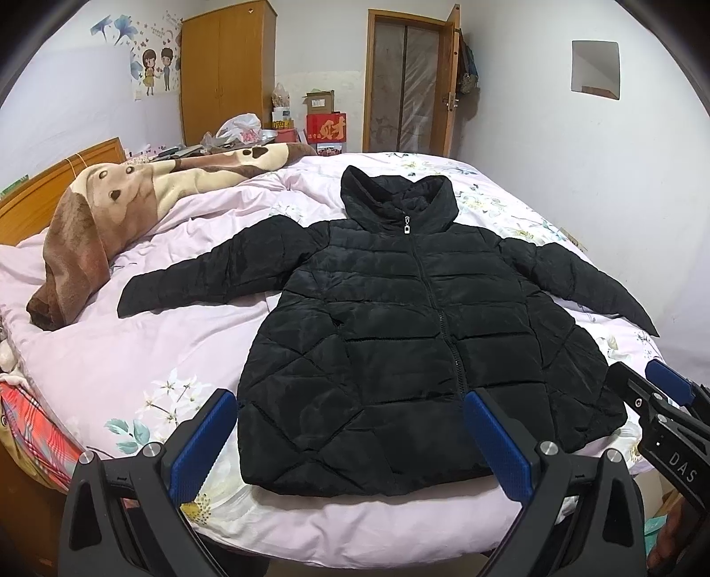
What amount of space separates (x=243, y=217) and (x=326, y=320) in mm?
504

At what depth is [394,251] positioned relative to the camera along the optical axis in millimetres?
506

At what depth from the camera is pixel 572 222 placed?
1100 mm

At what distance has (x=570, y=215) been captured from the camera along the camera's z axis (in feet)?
3.619

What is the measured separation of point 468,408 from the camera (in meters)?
0.102

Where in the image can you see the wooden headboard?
(53, 177)

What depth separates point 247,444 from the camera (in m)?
0.220

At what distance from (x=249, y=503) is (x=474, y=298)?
404 millimetres

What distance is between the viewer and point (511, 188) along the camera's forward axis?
1.629 metres

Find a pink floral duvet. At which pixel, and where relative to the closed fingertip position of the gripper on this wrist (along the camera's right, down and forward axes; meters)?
[132,355], offset (-0.357, 0.038, 0.206)

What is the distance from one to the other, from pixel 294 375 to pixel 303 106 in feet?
9.306

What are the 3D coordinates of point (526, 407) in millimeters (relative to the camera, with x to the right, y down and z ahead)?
(198, 110, 252)

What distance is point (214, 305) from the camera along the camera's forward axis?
1.428 feet

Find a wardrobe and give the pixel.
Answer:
(226, 71)

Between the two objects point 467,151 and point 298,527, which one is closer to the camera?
point 298,527

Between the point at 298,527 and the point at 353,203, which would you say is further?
the point at 353,203

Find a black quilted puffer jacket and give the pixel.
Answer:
(399,328)

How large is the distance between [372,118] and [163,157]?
2254mm

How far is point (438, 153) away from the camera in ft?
7.294

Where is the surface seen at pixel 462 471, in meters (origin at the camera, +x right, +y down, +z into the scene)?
(0.103, 0.151, 0.210)

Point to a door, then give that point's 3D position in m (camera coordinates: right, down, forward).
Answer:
(408, 84), at (0.631, -2.527, 2.238)

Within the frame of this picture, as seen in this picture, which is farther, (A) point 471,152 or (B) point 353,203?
(A) point 471,152
